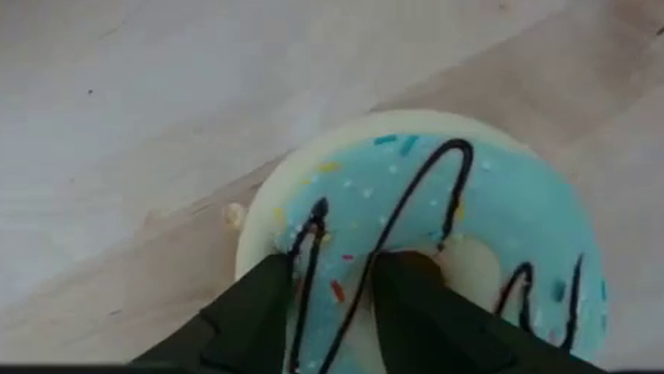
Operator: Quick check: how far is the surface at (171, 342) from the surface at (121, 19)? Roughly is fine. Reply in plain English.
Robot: Estimated: 103 millimetres.
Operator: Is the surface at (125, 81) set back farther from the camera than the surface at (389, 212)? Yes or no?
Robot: Yes
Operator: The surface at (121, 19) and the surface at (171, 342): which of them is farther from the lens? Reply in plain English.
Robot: The farther one is the surface at (121, 19).
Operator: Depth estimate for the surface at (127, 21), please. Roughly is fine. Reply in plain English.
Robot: The surface at (127, 21) sits about 131 millimetres away.
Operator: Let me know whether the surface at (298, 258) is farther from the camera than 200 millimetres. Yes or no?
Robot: No
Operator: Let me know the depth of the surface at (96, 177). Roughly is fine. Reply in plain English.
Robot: It's 131 millimetres away.
